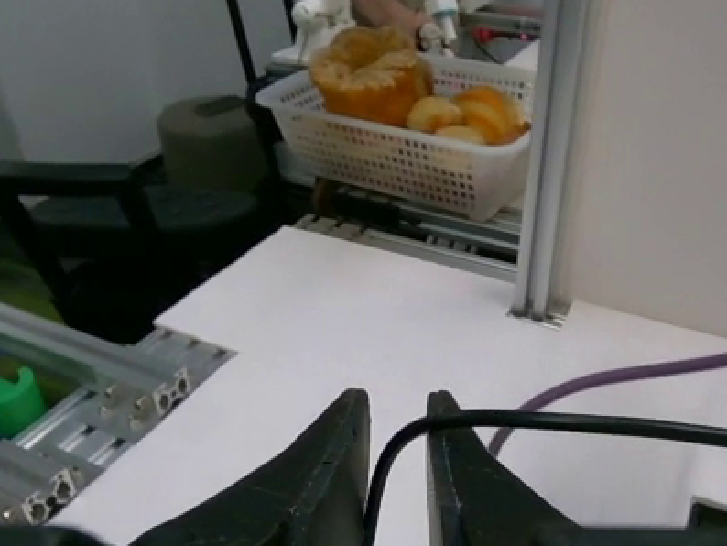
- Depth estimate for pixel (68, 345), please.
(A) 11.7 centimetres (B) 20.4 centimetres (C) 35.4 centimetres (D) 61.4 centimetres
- D
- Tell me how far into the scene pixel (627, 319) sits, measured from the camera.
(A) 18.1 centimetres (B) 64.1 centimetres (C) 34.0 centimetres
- B
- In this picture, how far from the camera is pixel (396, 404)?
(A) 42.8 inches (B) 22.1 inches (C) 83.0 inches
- B
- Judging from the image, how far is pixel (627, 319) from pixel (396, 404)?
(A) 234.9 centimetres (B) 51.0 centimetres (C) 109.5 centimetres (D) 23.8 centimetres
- D
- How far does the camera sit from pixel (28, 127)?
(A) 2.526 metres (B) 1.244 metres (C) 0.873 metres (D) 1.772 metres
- A
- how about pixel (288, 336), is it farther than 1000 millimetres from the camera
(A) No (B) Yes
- A
